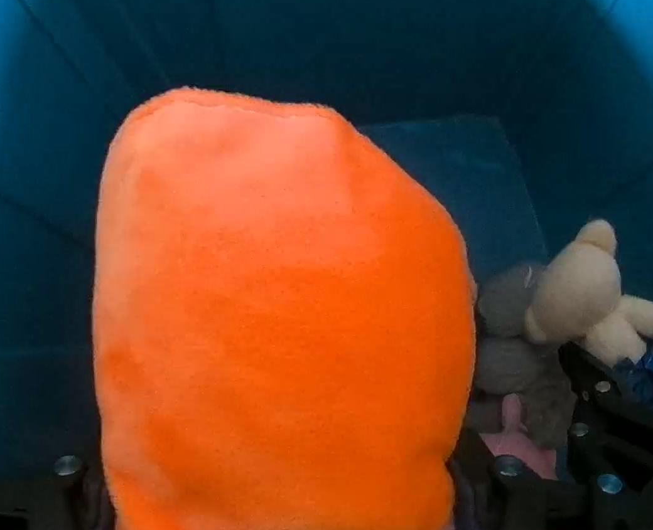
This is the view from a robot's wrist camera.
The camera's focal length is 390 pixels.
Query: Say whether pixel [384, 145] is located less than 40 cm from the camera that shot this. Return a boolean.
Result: True
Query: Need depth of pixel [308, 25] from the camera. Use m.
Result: 0.220 m.
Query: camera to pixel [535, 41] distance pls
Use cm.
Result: 24.0 cm.
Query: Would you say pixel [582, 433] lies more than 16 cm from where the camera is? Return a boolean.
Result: False
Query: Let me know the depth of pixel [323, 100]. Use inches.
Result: 11.5 in.
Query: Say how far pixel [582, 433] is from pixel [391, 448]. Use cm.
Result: 9.0 cm.
